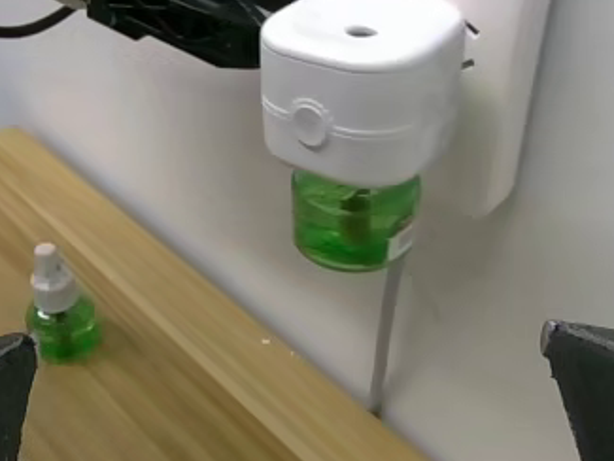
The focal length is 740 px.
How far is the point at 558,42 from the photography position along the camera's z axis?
0.266m

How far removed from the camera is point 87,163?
0.654 meters

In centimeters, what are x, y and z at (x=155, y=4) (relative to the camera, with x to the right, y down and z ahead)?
(-5.6, -8.3, 27.4)

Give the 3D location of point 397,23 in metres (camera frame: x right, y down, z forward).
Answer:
(0.027, -0.063, 0.234)

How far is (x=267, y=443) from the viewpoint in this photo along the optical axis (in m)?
0.417

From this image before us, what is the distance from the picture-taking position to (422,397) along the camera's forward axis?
1.405 feet

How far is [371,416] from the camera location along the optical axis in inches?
17.32

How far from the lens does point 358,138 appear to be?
8.84 inches

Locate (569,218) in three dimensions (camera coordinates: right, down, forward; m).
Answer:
(0.099, -0.004, 0.293)

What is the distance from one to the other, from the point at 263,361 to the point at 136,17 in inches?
9.89

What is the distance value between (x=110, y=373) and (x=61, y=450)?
63 mm

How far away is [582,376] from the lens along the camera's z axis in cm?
9.7

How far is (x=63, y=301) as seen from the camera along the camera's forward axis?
445 millimetres

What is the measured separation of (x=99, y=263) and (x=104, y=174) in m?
0.123

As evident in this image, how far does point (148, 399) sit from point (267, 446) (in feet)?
0.257

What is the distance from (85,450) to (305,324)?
162 mm

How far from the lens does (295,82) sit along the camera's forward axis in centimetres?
22.1
